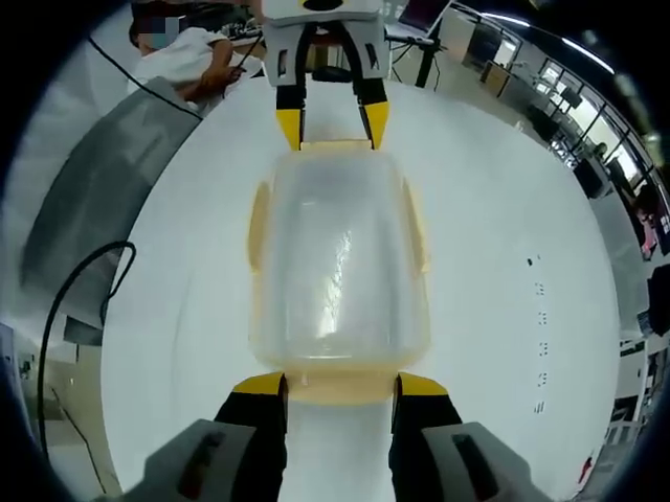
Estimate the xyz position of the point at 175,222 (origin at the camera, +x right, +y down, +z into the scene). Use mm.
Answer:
(-210, -59, 227)

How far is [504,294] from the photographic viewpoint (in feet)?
0.686

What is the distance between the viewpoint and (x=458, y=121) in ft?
1.145

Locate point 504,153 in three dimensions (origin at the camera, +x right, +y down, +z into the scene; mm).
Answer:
(363, -249, 326)

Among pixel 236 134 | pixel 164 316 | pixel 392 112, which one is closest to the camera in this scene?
pixel 164 316

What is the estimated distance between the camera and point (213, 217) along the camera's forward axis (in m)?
0.230

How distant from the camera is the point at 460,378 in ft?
0.574

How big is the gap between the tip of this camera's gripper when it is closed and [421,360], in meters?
0.092

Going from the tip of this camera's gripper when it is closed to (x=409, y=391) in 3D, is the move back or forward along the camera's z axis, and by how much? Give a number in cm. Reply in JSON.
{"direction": "back", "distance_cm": 4.5}

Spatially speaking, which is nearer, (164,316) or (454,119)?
(164,316)

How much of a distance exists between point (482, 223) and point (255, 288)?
286 mm

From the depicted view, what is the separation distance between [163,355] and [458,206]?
395 millimetres

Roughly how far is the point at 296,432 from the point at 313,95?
53.5 cm

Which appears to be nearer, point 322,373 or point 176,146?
point 322,373

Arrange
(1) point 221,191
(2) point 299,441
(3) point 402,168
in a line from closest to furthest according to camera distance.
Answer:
(2) point 299,441 < (1) point 221,191 < (3) point 402,168

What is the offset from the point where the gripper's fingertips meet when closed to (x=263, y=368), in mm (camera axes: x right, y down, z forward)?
(-77, 34, 46)

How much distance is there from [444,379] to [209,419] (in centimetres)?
23.2

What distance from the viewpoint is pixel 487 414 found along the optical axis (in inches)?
6.18

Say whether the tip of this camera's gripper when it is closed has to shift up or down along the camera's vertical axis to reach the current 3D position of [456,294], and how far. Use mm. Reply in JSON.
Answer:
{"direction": "up", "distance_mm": 27}

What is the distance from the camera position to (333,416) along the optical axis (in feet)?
0.530

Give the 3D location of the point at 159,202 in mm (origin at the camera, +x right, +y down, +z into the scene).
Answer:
(-264, -98, 239)

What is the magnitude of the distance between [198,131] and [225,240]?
0.291 m

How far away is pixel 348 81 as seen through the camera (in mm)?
377

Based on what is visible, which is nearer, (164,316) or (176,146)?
(164,316)

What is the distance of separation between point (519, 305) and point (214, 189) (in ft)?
1.388

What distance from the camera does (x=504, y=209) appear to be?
0.259 m

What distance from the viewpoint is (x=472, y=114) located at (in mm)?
381
